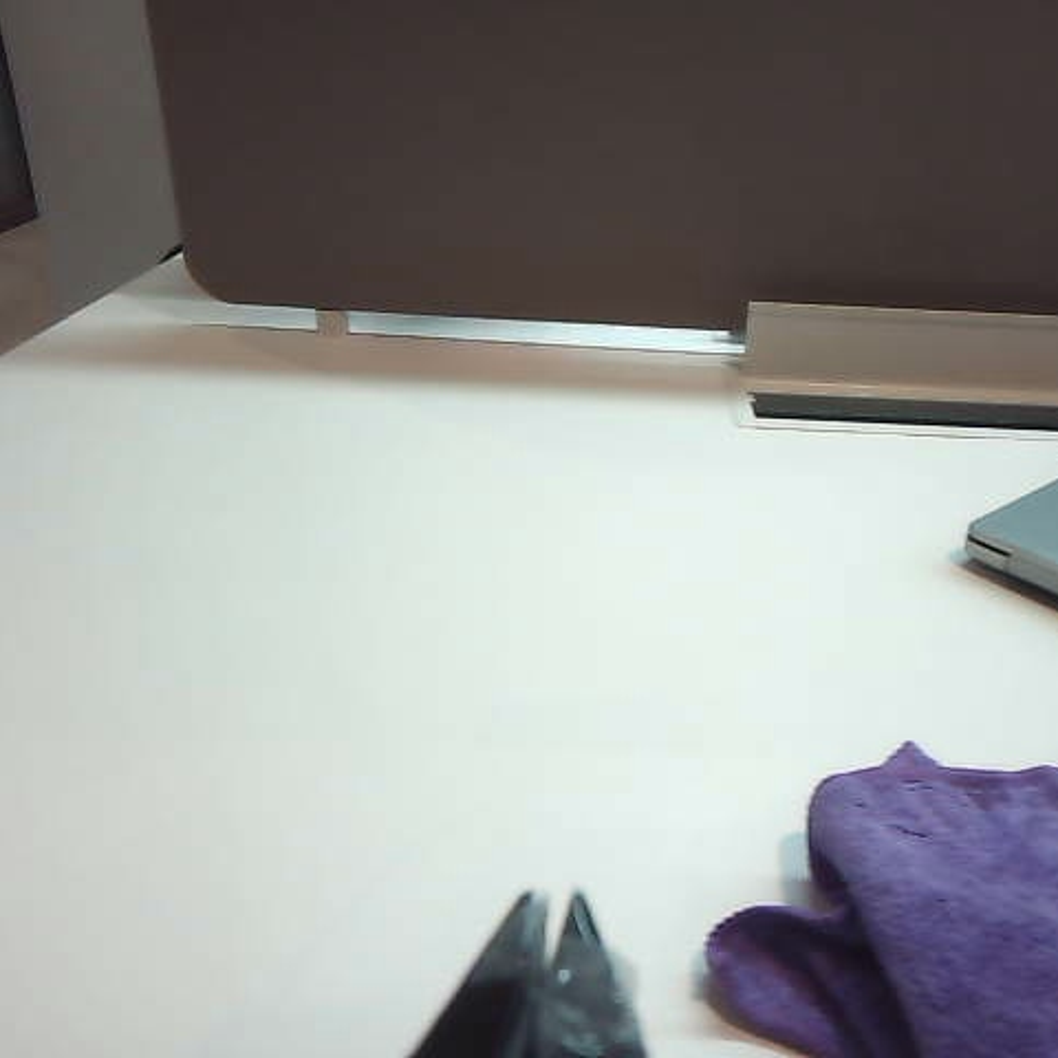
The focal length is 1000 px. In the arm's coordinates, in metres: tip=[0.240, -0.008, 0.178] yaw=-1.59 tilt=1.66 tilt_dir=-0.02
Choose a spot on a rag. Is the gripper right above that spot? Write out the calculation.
Rag: pixel (1052, 904)
Spot straight below the gripper: below the picture
Offset right in the picture ≈ 0.122 m
Offset up in the picture ≈ 0.137 m
Picture right, in the arm's axes = (cos(yaw), sin(yaw)) = (cos(-1.59), sin(-1.59)) = (-0.019, -1.000)
Picture up, in the arm's axes = (-sin(yaw), cos(yaw)) = (1.000, -0.019)
Move = offset right * picture right + offset up * picture up = 0.122 * (-0.019, -1.000) + 0.137 * (1.000, -0.019) = (0.135, -0.125) m
New position = tip + move = (0.240, -0.008) + (0.135, -0.125) = (0.375, -0.133) m
Length of the move = sqrt(0.135^2 + (-0.125)^2) = 0.184 m
Lined up (within 0.02 m)? 0.184 >= 0.02, so no
